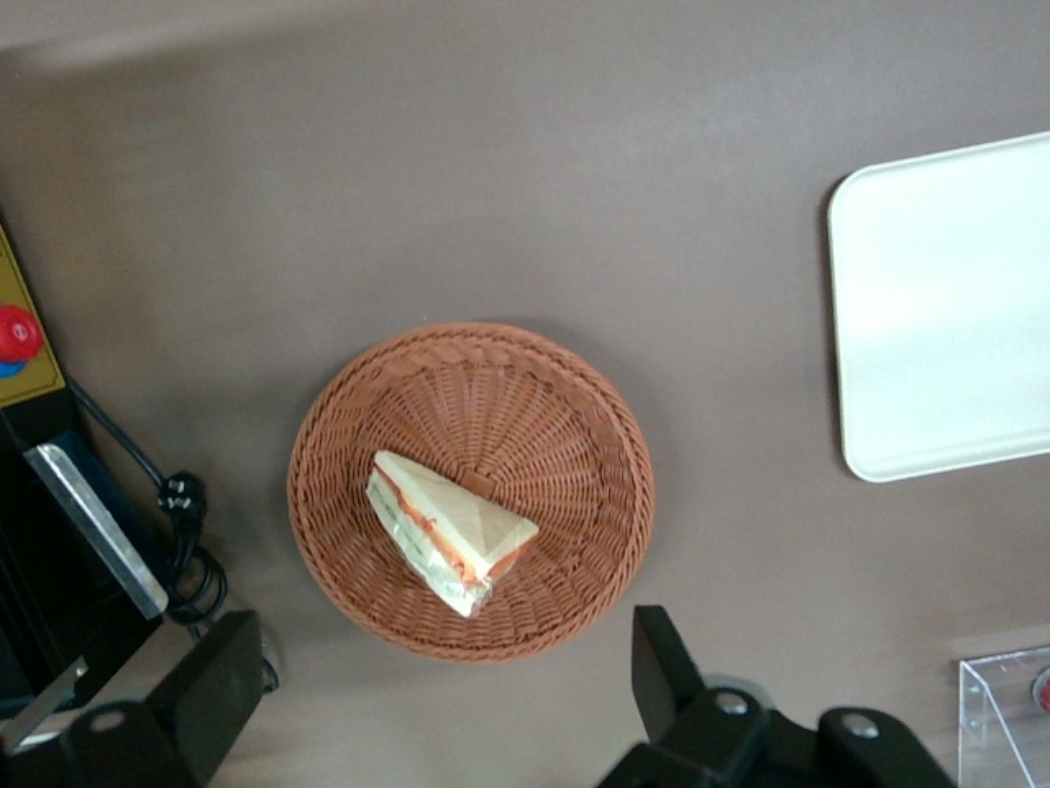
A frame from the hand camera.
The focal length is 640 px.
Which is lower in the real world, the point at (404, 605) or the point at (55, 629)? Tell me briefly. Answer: Of the point at (404, 605) and the point at (55, 629), the point at (404, 605) is lower.
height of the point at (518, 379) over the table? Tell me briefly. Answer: Relative to the table, the height of the point at (518, 379) is 15 mm.
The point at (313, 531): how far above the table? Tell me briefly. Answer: The point at (313, 531) is 50 mm above the table.
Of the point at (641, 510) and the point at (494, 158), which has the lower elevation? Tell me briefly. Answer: Of the point at (641, 510) and the point at (494, 158), the point at (494, 158) is lower.
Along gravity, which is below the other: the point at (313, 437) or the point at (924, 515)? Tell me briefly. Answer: Of the point at (313, 437) and the point at (924, 515), the point at (924, 515) is lower.
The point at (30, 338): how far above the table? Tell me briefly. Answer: The point at (30, 338) is 62 mm above the table.
